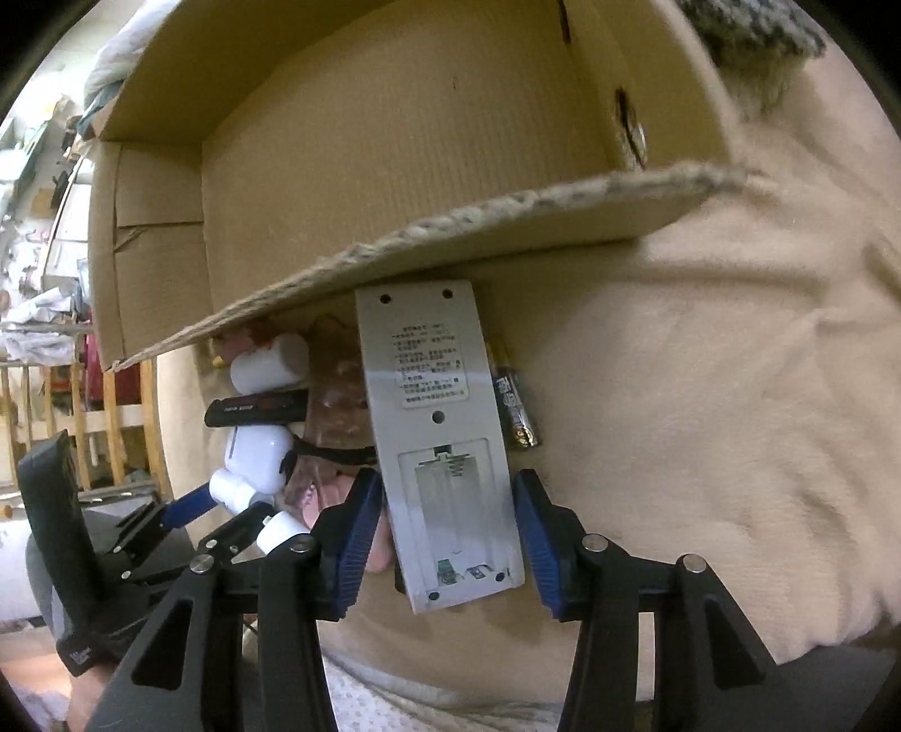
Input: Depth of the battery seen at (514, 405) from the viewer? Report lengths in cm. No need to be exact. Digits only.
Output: 10
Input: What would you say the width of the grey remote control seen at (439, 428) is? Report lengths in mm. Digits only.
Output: 36
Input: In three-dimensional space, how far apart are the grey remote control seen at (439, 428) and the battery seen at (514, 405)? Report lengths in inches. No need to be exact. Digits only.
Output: 1
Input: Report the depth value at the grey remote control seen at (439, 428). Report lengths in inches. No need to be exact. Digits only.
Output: 4
